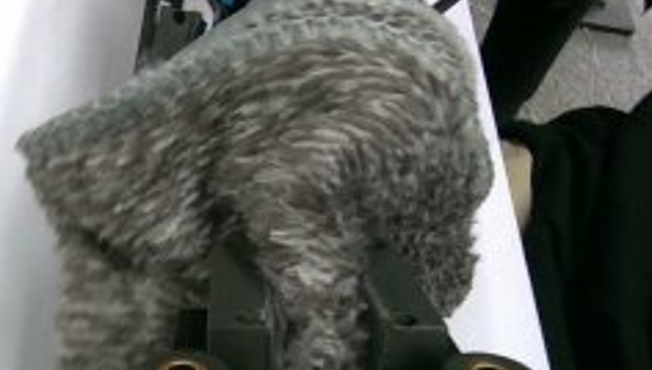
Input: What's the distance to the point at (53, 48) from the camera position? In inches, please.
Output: 8.1 inches
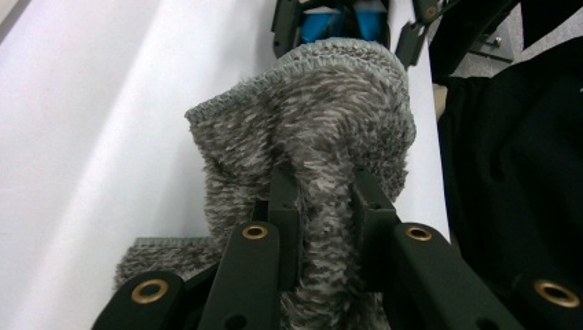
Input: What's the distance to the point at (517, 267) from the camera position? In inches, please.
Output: 9.7 inches
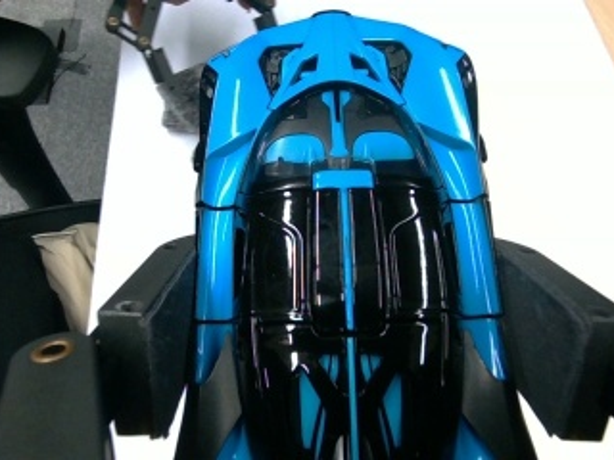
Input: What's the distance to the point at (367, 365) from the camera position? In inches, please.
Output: 2.7 inches
